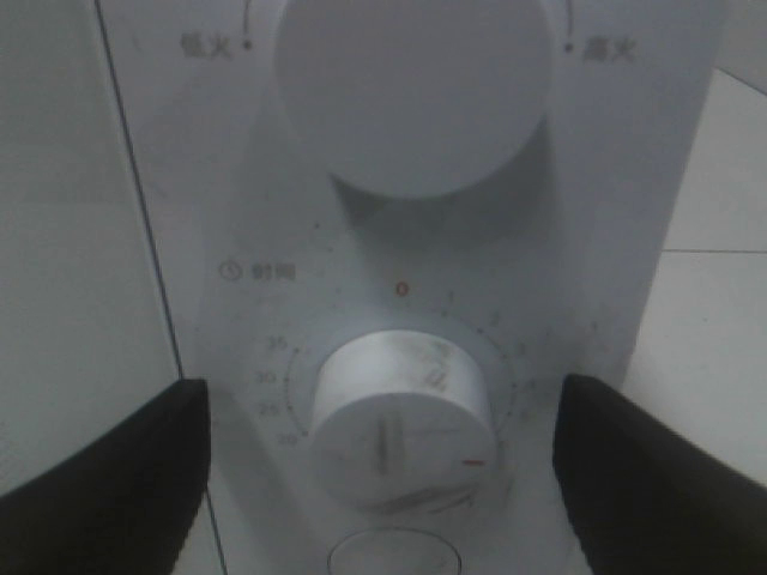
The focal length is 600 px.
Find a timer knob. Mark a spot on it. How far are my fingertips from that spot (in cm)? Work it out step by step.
Where the fingertips would meet: at (383, 420), depth ≈ 12.0 cm
Timer knob: at (402, 427), depth ≈ 11.2 cm
Ahead = object depth − fingertip depth = 11.2 − 12.0 = -0.8 cm
Right of the fingertips ≈ 0.3 cm
Down from the fingertips ≈ -0.1 cm
Total distance = √(ahead² + right² + down²) = √((-0.8)² + 0.3² + (-0.1)²) = 0.9 cm
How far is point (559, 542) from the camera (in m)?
0.157
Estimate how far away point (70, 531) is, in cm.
6.8
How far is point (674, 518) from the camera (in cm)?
7.9
